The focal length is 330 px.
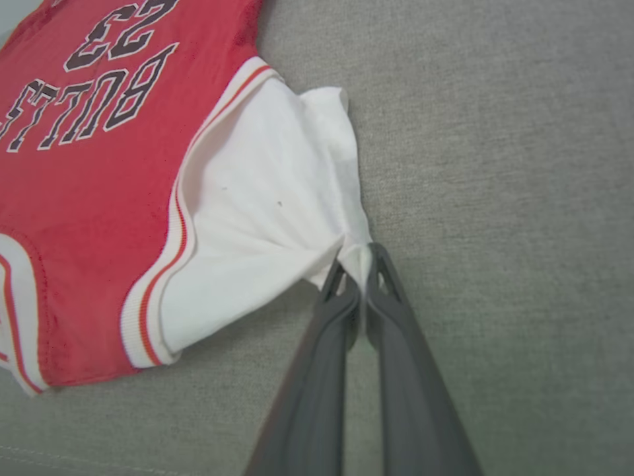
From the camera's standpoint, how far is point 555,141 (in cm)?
11.7

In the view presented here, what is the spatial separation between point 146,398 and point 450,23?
0.746 feet

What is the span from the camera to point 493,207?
0.117m

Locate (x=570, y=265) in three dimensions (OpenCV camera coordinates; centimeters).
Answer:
(8.9, 1.0, 10.3)

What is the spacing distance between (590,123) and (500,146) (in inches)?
1.43

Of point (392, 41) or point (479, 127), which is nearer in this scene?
point (479, 127)

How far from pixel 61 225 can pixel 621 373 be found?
261 mm

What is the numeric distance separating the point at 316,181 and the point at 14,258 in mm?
176

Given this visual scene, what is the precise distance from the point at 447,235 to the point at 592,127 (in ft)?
0.241

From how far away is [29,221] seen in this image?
20.2 cm

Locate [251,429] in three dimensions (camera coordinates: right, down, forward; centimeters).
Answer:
(-2.4, 7.2, 12.5)

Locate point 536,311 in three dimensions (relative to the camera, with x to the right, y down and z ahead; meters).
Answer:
(0.076, 0.025, 0.103)

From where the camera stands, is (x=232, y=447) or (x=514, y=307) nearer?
(x=514, y=307)

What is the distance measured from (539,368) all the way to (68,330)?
7.93 inches

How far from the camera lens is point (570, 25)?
132mm

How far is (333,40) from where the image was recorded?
6.92 inches

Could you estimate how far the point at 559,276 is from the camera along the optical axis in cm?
10.3

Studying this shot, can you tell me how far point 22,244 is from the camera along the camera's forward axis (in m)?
0.193

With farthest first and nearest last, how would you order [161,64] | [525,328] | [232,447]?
[161,64], [232,447], [525,328]

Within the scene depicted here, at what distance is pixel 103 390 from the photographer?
0.513 ft

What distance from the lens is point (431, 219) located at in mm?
124

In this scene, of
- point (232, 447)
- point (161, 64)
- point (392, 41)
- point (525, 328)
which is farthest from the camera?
point (161, 64)

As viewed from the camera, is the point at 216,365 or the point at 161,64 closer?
the point at 216,365
